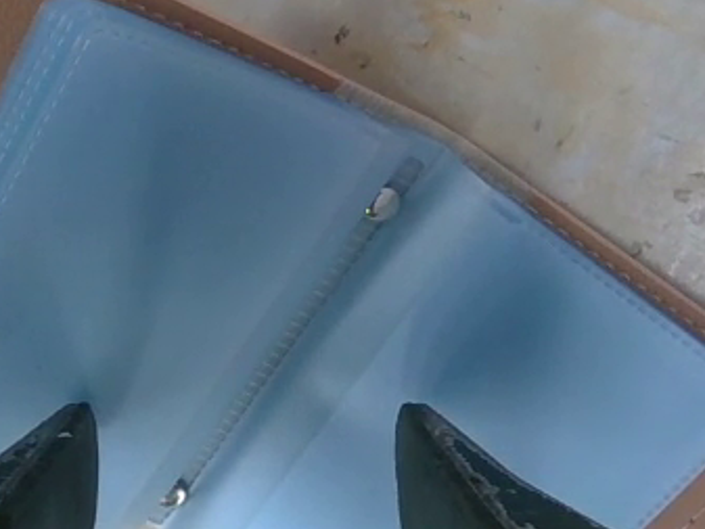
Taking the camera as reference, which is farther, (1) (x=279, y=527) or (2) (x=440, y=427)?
(1) (x=279, y=527)

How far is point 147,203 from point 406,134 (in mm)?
39

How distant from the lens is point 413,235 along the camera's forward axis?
0.137 m

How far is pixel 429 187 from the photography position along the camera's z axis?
13.6cm

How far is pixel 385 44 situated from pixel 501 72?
0.019m

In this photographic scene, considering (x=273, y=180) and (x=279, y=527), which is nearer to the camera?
(x=273, y=180)

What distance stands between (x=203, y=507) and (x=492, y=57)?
0.089 meters

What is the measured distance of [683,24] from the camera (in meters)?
0.145

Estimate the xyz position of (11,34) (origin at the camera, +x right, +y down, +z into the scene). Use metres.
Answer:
(-0.043, -0.029, 0.110)

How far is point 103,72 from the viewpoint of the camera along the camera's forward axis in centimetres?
11.1

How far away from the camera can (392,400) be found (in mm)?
145

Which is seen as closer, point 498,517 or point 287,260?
point 498,517

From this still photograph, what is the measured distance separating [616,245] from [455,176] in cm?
3.5

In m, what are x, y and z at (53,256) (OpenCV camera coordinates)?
(-0.041, -0.001, 0.120)

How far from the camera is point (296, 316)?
14.0cm

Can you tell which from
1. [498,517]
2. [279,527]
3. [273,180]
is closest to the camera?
[498,517]

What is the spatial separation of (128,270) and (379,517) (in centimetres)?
5.9

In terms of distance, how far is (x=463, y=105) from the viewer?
15.3cm

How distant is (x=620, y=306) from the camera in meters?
0.142

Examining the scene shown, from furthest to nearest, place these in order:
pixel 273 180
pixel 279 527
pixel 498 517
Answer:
pixel 279 527
pixel 273 180
pixel 498 517

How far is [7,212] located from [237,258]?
0.108 ft

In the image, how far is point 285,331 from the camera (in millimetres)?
141

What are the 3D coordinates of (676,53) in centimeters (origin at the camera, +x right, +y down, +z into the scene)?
(5.0, -3.3, 14.6)
